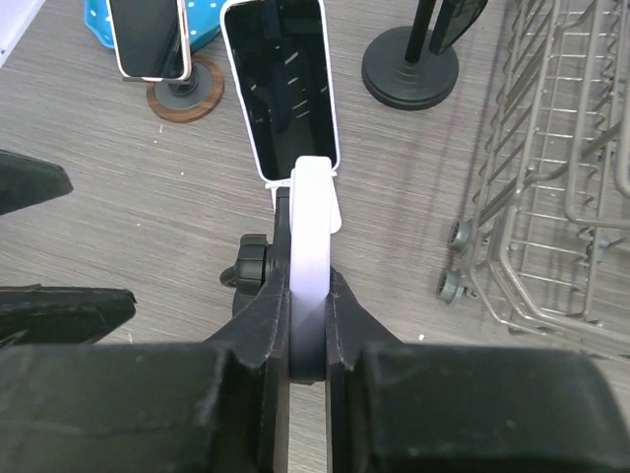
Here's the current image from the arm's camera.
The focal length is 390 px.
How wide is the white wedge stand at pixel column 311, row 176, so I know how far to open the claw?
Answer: 1.2cm.
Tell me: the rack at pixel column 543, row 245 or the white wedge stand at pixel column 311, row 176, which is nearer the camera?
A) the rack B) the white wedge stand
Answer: B)
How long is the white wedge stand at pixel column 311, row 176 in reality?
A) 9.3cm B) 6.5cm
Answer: B)
